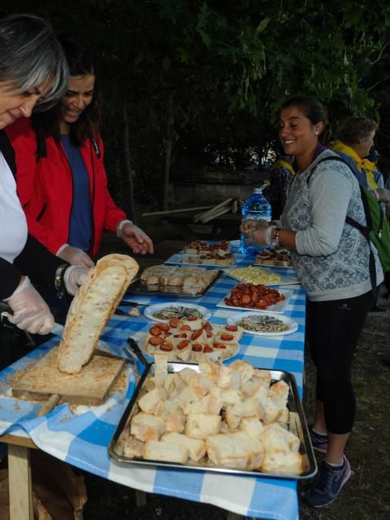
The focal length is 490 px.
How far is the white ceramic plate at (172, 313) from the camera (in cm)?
245.5
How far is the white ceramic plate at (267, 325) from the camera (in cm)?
230.1
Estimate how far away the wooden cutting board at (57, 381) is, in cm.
151.9
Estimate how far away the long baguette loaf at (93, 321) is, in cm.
156.2
